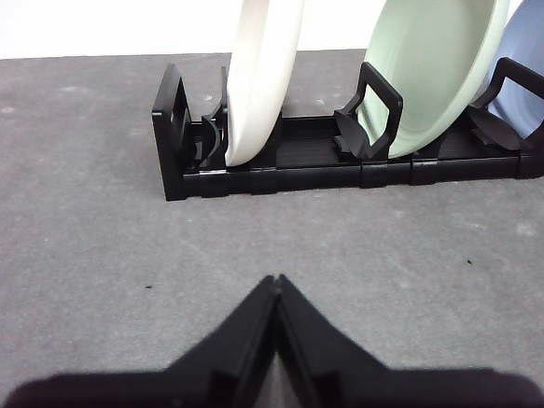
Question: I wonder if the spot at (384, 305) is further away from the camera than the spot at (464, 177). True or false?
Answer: False.

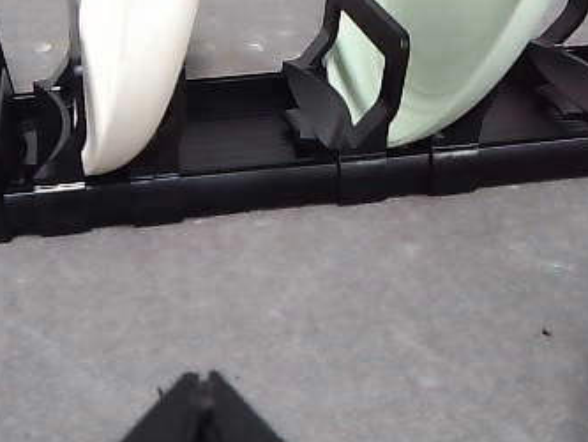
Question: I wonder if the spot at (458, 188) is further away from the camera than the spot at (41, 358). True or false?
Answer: True.

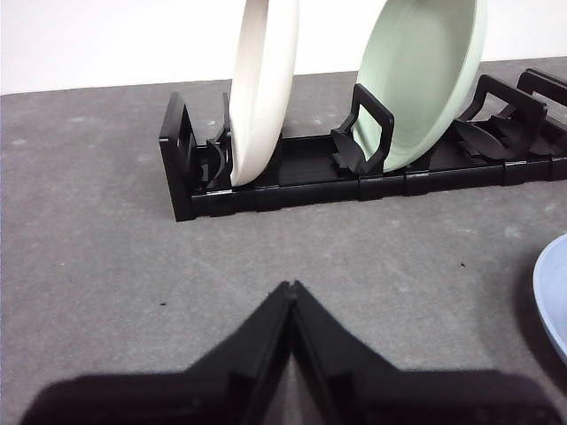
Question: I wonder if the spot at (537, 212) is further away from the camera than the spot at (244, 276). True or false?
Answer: True.

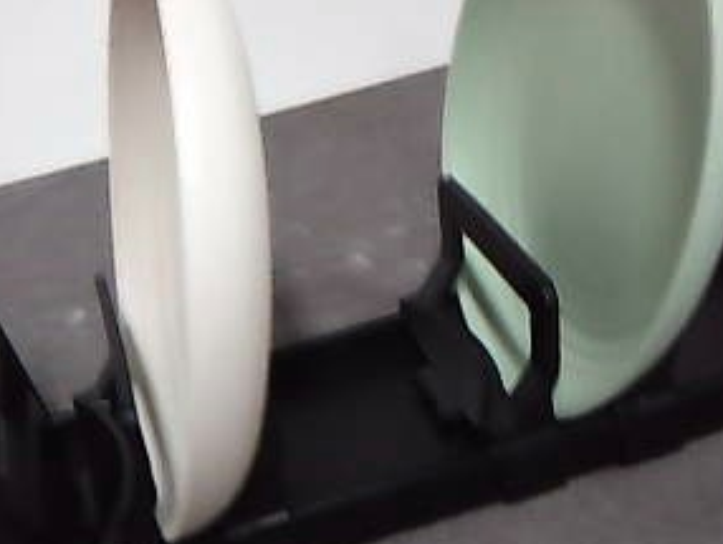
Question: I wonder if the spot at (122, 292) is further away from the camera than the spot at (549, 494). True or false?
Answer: True.

